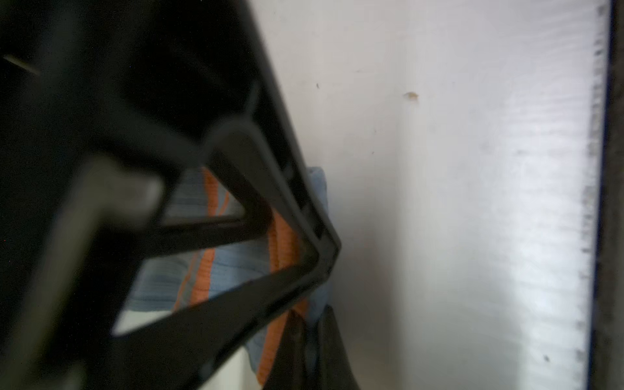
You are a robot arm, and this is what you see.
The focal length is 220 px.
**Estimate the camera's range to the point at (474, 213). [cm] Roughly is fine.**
7 cm

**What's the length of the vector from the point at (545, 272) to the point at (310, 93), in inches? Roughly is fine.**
4 in

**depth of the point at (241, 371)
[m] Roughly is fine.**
0.13 m

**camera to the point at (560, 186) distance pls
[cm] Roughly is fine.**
6 cm

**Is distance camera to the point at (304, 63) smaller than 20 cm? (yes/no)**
yes

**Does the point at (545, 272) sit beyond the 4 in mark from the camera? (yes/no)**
no

